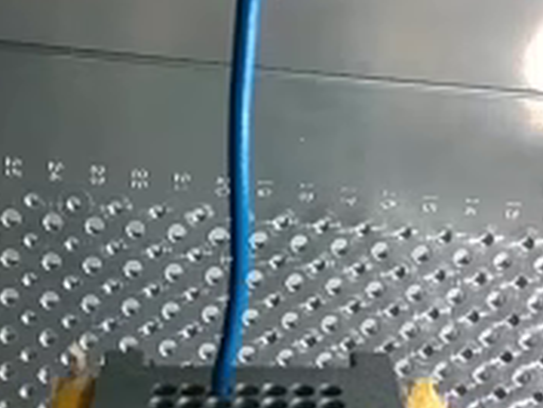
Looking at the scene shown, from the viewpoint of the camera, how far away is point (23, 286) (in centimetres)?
44.6

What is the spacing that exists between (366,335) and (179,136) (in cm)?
13.6

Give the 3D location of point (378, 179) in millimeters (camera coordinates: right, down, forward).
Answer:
(51, -11, 443)

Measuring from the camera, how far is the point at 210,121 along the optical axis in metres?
0.433

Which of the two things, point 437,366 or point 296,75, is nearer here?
point 296,75

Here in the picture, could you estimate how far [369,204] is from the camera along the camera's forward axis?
44.6 cm

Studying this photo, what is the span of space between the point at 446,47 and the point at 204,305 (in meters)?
0.166

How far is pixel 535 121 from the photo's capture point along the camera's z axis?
44.0 centimetres

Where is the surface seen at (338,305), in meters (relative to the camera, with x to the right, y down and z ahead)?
(0.033, 0.050, 0.456)

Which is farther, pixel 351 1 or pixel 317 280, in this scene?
pixel 317 280

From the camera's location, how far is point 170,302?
0.452 meters

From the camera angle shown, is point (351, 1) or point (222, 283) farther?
point (222, 283)

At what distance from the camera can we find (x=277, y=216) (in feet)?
1.459

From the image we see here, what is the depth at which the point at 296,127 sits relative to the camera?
436 mm

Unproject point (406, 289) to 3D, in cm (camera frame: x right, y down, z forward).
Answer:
(6.7, 4.3, 45.7)

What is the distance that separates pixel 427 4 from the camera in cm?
42.6

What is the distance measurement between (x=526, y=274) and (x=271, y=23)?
174mm

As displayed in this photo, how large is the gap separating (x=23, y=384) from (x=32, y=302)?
0.045m

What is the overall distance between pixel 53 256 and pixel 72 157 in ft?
0.162

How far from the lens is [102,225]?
0.442m

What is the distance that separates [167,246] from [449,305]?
0.143m
